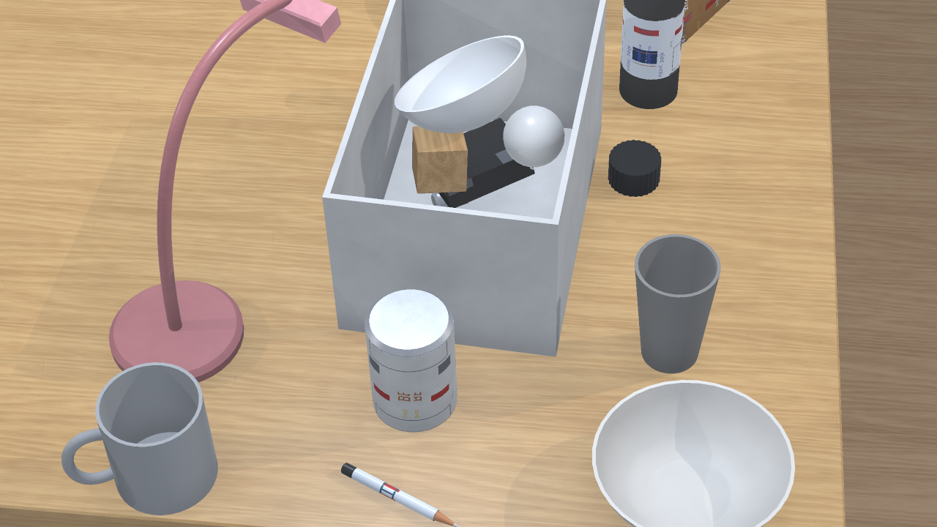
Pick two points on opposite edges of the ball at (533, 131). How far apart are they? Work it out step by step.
Physical span ≈ 5.5 cm
Endpoints: (533, 106), (533, 166)
Span in the image = 166 - 106 = 60 px
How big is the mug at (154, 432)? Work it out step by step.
Physical span ≈ 12.2 cm
Endpoints: (123, 499), (184, 369)
Span in the image = √((184 - 123)² + (499 - 369)²) = 144 px
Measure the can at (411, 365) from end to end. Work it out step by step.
Physical span ≈ 12.6 cm
Endpoints: (406, 289), (416, 431)
Span in the image = √((416 - 406)² + (431 - 289)²) = 142 px
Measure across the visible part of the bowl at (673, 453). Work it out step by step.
Physical span ≈ 16.3 cm
Endpoints: (592, 453), (793, 453)
Span in the image = 793 - 592 = 201 px
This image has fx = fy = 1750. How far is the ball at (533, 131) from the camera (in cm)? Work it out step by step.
Depth = focal length × physical span / span in the image = 1750 × 5.5 / 60 = 160.4 cm
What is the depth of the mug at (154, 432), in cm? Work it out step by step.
Depth = focal length × physical span / span in the image = 1750 × 12.2 / 144 = 148.3 cm
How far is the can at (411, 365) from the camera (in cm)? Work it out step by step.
Depth = focal length × physical span / span in the image = 1750 × 12.6 / 142 = 155.3 cm
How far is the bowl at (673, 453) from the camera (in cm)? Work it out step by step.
Depth = focal length × physical span / span in the image = 1750 × 16.3 / 201 = 141.9 cm
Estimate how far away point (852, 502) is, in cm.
249.8
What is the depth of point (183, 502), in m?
1.449
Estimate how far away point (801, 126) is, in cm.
175.4
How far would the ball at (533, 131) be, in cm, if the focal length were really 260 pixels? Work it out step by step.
Depth = focal length × physical span / span in the image = 260 × 5.5 / 60 = 23.8 cm
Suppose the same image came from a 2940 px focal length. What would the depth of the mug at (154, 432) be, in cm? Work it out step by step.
Depth = focal length × physical span / span in the image = 2940 × 12.2 / 144 = 249.1 cm
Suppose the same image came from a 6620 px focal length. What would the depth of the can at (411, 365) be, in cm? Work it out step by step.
Depth = focal length × physical span / span in the image = 6620 × 12.6 / 142 = 587.4 cm
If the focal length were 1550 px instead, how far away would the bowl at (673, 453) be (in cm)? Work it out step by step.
Depth = focal length × physical span / span in the image = 1550 × 16.3 / 201 = 125.7 cm
